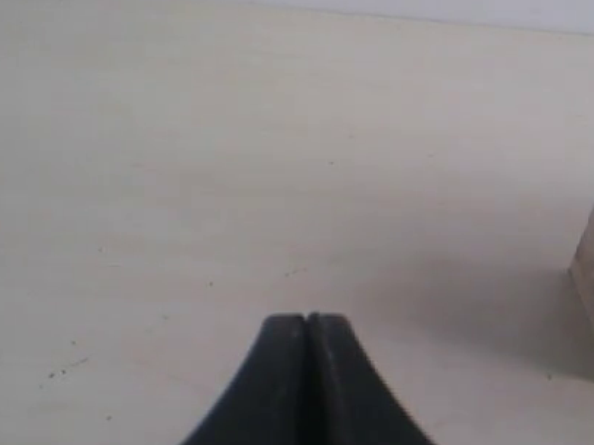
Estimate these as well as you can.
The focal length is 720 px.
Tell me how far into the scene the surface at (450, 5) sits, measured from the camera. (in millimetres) 640 mm
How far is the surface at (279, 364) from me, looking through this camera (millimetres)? 98 mm
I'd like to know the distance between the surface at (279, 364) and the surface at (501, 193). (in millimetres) 369 mm
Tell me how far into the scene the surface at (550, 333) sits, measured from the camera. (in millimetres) 352 mm
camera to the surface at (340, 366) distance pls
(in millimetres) 99 mm
